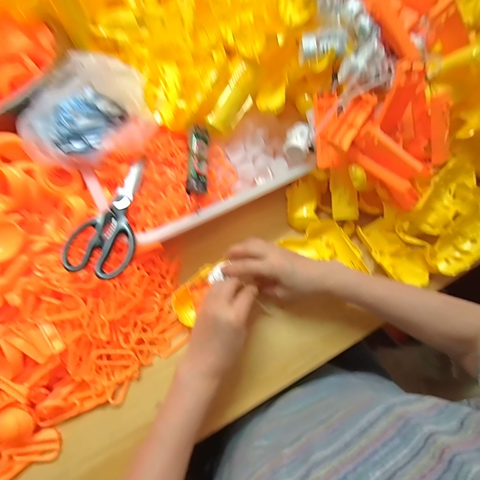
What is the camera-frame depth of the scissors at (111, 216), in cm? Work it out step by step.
Opposite edges: (144, 165), (61, 262)
Real size parallel to the image plane: about 17.9 cm
Size in the image = sqrt((144 - 61)^2 + (262 - 165)^2) = 128 px
Focal length: about 260 px
Distance = focal length * real size / size in the image = 260 * 17.9 / 128 = 36.4 cm
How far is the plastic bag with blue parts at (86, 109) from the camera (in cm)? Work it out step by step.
Opposite edges: (16, 122), (156, 123)
Real size parallel to the image plane: about 19.6 cm
Size in the image = sqrt((156 - 16)^2 + (123 - 122)^2) = 140 px
Distance = focal length * real size / size in the image = 260 * 19.6 / 140 = 36.4 cm
